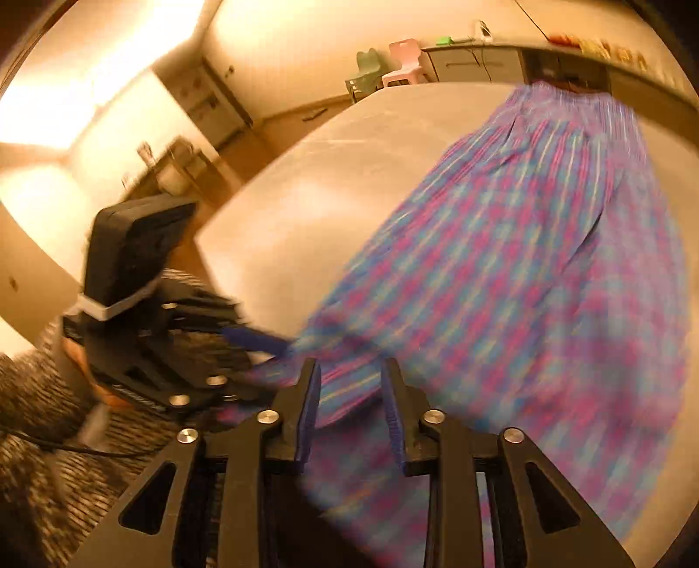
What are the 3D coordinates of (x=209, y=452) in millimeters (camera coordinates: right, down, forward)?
(-40, 46, 61)

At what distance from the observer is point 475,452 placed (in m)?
0.06

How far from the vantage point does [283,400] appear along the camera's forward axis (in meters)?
0.09

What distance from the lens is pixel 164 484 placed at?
46 millimetres

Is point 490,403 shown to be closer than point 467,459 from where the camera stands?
No

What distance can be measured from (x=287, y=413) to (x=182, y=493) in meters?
0.04

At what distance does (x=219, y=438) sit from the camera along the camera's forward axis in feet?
0.22

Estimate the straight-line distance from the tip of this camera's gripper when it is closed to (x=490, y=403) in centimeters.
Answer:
7.5

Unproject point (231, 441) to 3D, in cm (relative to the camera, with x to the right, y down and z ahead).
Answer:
(-3.3, 4.2, 6.3)

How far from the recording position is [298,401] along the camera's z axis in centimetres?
8.4

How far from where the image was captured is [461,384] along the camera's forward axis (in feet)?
0.42

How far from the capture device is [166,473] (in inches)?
1.91

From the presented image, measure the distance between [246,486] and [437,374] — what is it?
0.376 feet

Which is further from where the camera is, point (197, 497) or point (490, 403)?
point (490, 403)

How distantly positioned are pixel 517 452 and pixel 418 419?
0.111 ft

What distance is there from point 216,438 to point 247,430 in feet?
0.04

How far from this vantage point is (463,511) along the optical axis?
0.04 metres

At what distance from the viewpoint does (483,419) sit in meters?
0.11

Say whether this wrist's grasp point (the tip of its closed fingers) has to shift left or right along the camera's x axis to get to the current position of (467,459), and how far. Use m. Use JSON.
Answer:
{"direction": "right", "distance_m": 0.030}

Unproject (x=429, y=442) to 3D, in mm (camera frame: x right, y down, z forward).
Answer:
(24, 44, 68)

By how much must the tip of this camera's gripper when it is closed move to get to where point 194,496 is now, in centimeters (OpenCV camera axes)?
(-4.1, 1.6, -8.3)

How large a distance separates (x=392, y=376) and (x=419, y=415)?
0.077ft

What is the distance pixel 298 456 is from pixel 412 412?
0.04 meters
